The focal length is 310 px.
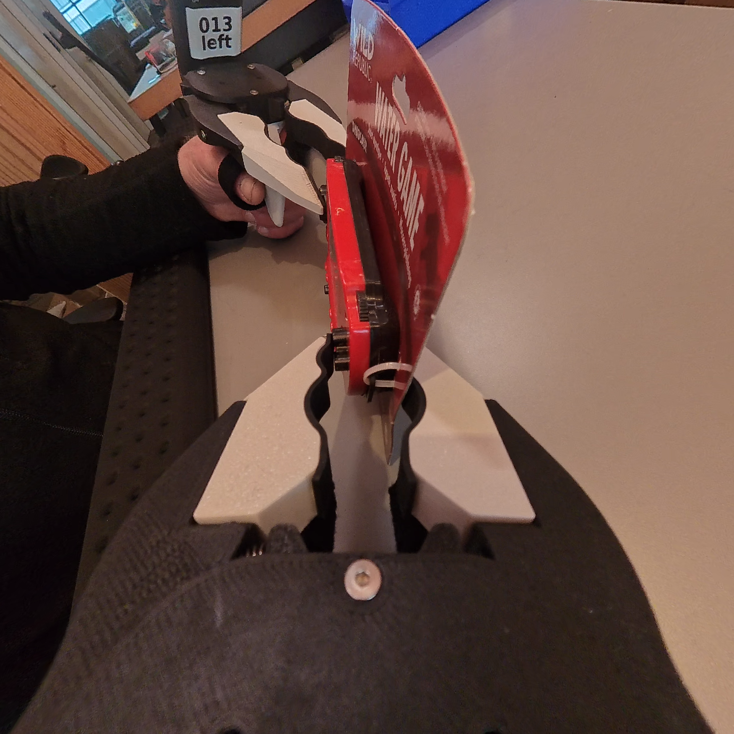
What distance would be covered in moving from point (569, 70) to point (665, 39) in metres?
0.07

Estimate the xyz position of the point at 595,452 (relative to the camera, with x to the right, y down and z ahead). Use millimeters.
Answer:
(104, 39, 140)

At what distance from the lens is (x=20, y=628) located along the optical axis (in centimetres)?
22.2

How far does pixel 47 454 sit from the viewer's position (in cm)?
24.1

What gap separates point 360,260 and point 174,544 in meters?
0.11

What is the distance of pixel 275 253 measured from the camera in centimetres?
32.0

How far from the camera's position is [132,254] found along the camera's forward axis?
1.116 ft

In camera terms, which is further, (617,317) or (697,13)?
(697,13)

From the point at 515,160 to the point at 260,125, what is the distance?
0.653ft

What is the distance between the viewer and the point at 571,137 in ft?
0.79

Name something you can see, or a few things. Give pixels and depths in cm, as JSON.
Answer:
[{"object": "black sleeve", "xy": [91, 222], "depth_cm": 31.5}]

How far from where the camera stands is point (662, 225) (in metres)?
0.18

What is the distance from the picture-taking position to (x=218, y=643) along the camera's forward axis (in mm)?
43

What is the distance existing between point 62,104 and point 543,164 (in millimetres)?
4864

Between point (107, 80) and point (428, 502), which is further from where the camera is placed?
point (107, 80)

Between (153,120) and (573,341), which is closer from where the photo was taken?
(573,341)

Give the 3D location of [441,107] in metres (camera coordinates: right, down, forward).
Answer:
(0.018, -0.062, 0.073)

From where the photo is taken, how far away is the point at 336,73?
1.660ft
